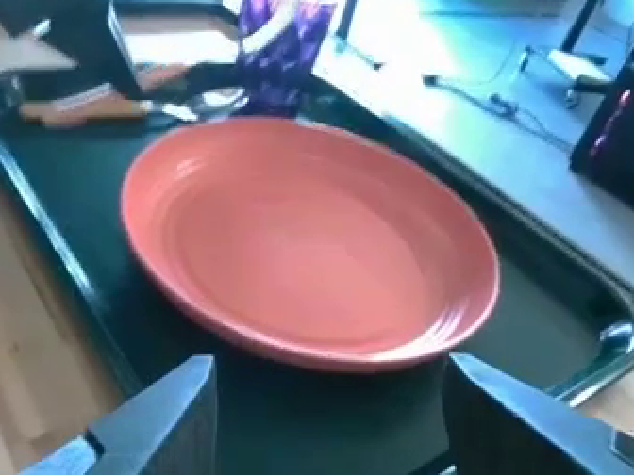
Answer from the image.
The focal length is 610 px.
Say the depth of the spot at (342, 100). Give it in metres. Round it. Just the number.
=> 0.63
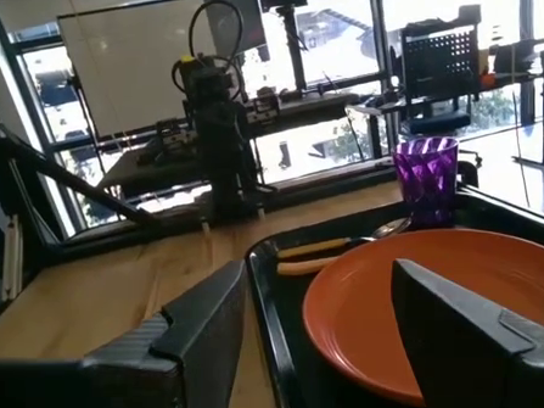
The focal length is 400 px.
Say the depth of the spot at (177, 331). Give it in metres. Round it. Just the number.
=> 0.07
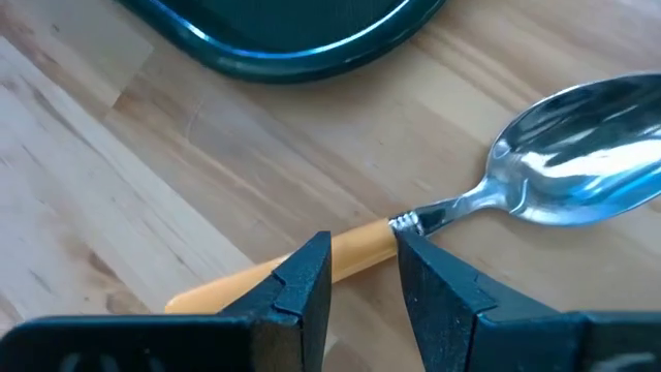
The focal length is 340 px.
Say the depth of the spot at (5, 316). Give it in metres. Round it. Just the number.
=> 0.15
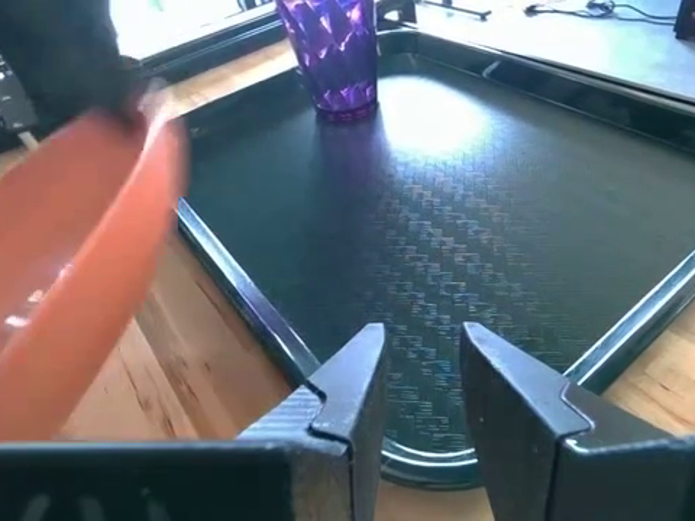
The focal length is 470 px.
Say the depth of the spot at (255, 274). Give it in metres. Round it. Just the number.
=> 0.33
